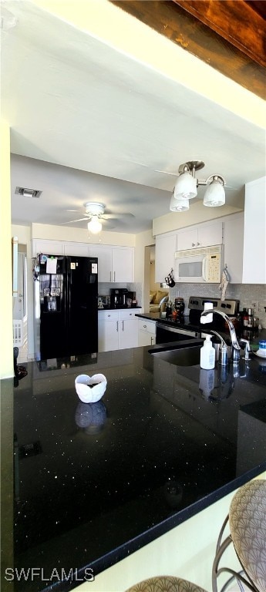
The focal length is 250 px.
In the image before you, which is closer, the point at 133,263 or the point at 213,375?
the point at 213,375

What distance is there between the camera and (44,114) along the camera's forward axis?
1.02m

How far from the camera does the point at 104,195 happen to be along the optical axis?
259 cm

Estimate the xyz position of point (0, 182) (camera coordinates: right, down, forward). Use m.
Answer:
(-0.57, -0.49, 1.08)

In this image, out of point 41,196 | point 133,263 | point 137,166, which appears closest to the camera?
point 137,166

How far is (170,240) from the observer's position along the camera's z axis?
11.4ft

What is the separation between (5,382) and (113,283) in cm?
401

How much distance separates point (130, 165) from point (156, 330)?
2.28m

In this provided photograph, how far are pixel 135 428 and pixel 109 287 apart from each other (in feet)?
14.2

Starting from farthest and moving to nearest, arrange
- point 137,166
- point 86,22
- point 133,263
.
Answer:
1. point 133,263
2. point 137,166
3. point 86,22

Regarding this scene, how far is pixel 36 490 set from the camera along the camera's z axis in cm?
57

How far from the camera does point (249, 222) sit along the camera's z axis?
1764 millimetres

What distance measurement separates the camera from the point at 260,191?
65.5 inches

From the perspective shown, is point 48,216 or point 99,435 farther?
point 48,216

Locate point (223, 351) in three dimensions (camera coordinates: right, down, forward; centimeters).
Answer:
(52, 33, 147)

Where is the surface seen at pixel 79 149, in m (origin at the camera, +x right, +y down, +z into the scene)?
(-0.27, -0.75, 1.29)

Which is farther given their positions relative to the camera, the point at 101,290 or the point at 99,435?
the point at 101,290

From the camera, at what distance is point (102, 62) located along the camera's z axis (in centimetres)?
76

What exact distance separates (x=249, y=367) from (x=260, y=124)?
3.93 ft

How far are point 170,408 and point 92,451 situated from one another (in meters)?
0.35

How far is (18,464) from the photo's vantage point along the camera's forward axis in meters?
0.65

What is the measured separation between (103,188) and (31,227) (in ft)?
6.83

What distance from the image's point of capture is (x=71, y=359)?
61.1 inches
